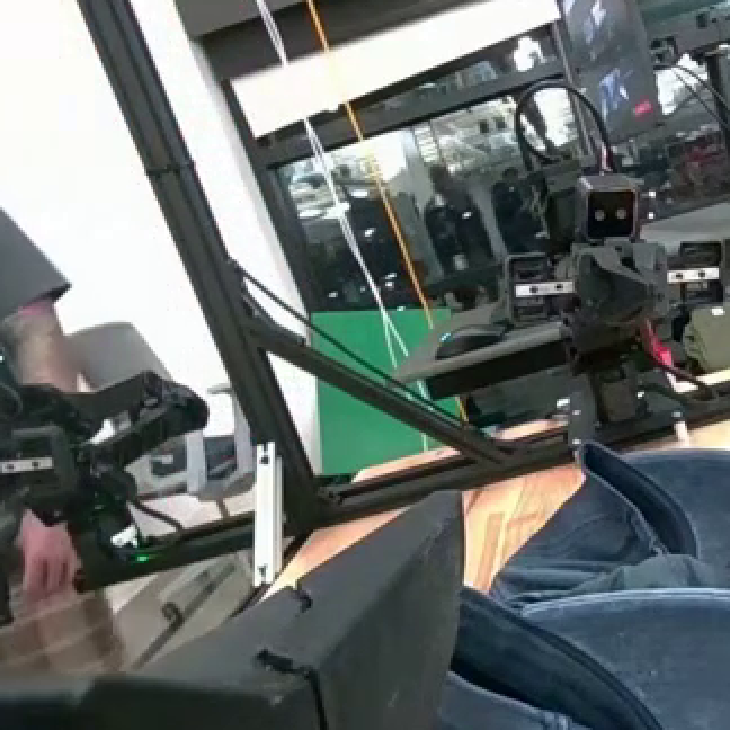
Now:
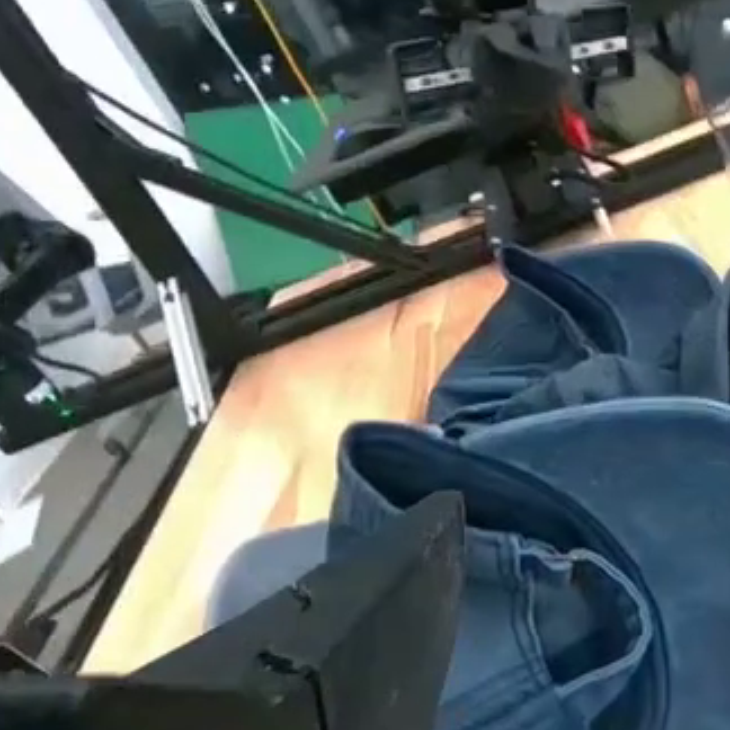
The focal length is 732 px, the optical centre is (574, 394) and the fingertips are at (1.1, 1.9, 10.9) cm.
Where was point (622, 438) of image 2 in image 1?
[686, 628]
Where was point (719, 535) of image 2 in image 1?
out of view
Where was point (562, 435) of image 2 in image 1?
[623, 617]
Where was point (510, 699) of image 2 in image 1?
out of view
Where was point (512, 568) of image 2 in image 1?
out of view
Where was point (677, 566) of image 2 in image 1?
out of view
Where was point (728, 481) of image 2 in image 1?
out of view
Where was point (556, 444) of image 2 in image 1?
[616, 626]
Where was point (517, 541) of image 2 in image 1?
[565, 724]
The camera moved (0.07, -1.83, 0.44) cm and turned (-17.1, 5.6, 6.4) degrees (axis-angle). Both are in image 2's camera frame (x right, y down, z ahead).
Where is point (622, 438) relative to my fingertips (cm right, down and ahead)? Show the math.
Same point in image 1: (686, 628)
Lens distortion: small
With the camera's turn undone = (686, 628) rotated by (17.1, -5.6, -6.4) degrees = (622, 392)
Shift in y = 392 - 438 = -46 px
Pixels from centre = 392 - 394 = -2 px
Depth = (focal length · move down - pixels from centre · move ahead) / shift = (732 · (-1.83) - (-2) · 0.44) / (-46) = (-1339.56 - (-0.88)) / (-46) = -1338.68 / (-46) = 29.1 cm
Right of the camera = (x - centre x) · depth / focal length = (622 - 574) · 29.1 / 732 = 1.9 cm
Down from the camera = (y - centre y) · depth / focal length = (438 - 394) · 29.1 / 732 = 1.7 cm
Offset = (right, down, depth) - fingertips = (1.9, 1.7, 29.1) - (1.1, 1.9, 10.9) = (0.8, -0.2, 18.2) cm
Between the fingers? no
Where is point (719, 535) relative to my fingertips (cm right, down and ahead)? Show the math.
Same point in image 1: out of view, so can't triangulate
Depth by eye ≈ 29.0 cm
Right of the camera = (x - centre x) · depth / focal length = (719 - 574) · 29.0 / 732 = 5.7 cm
Down from the camera = (y - centre y) · depth / focal length = (535 - 394) · 29.0 / 732 = 5.6 cm
Offset = (right, down, depth) - fingertips = (5.7, 5.6, 29.0) - (1.1, 1.9, 10.9) = (4.6, 3.7, 18.1) cm
Between the fingers? no
